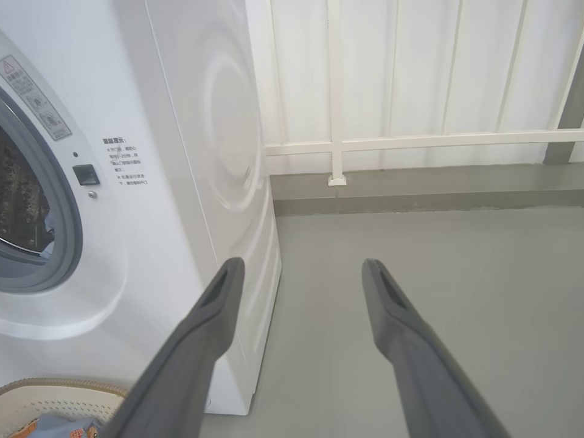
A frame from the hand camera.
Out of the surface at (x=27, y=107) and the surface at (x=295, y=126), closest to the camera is the surface at (x=27, y=107).
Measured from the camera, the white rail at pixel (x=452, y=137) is 1130mm away.
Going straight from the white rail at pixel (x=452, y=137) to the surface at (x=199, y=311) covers 1263mm.
